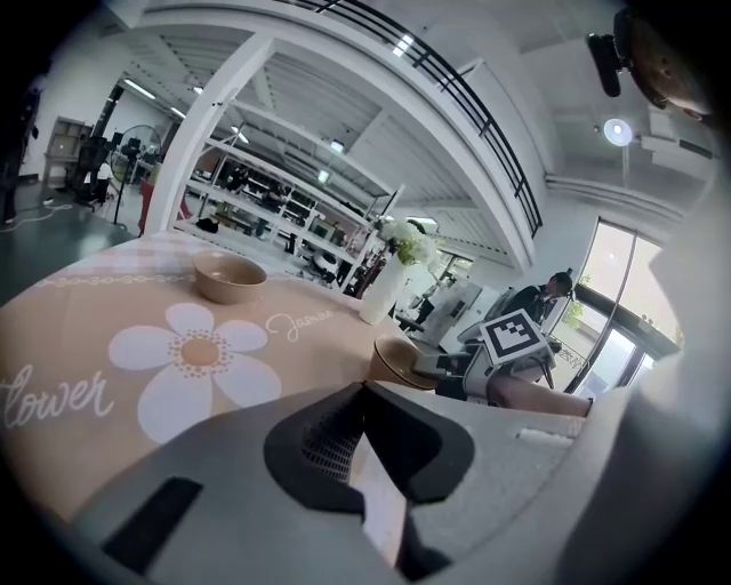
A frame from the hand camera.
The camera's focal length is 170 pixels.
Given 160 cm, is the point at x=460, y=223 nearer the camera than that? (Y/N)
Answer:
N
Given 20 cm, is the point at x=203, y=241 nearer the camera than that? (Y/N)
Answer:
N
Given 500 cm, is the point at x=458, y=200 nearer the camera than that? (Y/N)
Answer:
Y
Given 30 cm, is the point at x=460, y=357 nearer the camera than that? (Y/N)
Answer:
Y
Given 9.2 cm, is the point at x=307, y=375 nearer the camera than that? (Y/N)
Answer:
N
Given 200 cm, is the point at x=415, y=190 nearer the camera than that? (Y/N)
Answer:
N
